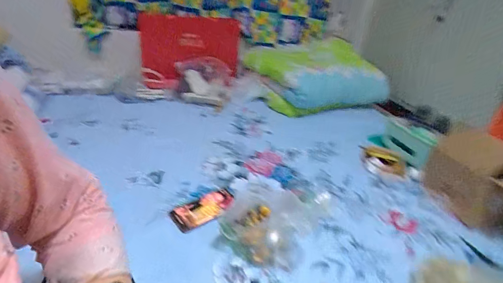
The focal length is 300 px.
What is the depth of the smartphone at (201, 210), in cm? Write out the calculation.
Edge pixels: (173, 222), (232, 194)
Real size parallel to the image plane ≈ 16.1 cm
Apparent size = √((232 − 173)² + (222 − 194)²) = 65 px
Depth = focal length × real size ÷ apparent size = 300 × 16.1 ÷ 65 = 74.3 cm
